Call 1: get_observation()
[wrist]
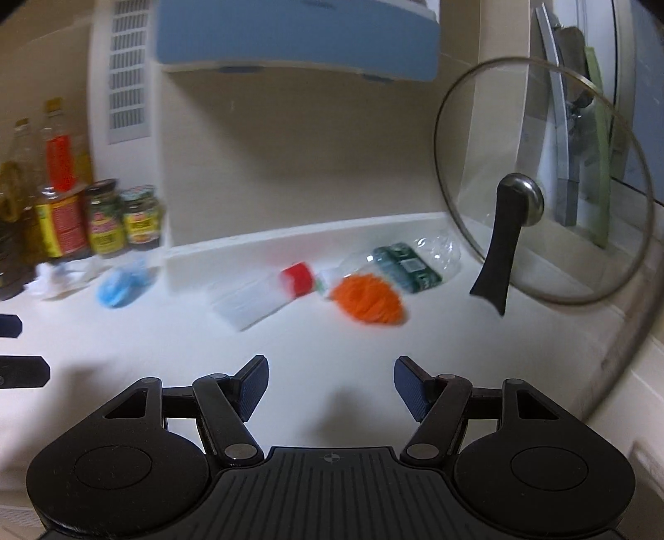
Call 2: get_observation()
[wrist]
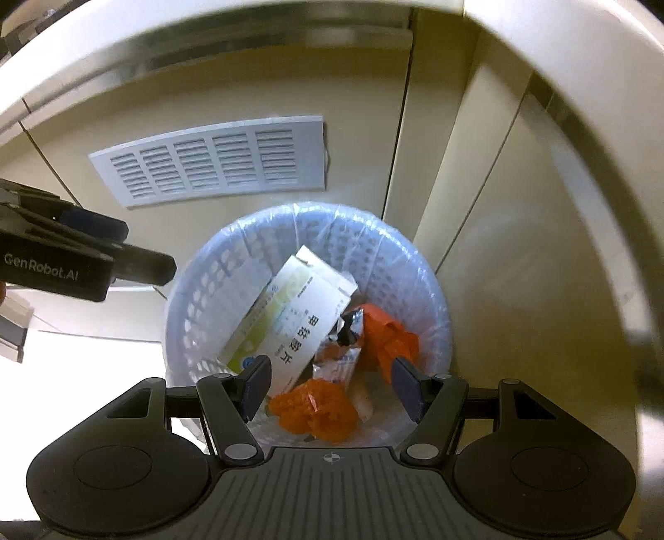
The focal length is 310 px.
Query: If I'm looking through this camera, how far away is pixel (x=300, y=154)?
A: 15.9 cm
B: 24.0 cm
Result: B
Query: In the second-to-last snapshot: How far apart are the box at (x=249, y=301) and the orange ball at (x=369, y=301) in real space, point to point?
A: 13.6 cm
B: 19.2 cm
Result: A
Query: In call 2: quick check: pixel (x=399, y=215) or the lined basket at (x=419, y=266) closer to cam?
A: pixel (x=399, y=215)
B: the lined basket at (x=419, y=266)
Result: B
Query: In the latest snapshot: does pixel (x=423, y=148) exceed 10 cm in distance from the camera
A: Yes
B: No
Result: A
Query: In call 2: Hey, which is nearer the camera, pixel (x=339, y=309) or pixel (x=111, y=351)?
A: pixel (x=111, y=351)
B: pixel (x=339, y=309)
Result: B
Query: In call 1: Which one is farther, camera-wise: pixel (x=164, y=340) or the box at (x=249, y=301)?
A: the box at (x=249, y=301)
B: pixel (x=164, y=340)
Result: A
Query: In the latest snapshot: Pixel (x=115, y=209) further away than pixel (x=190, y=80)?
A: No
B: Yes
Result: B
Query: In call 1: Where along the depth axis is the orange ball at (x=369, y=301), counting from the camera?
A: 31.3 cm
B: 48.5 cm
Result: A
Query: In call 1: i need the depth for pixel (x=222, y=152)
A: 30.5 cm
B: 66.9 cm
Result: A
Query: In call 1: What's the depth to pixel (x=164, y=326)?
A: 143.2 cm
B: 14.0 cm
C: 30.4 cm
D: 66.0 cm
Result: C
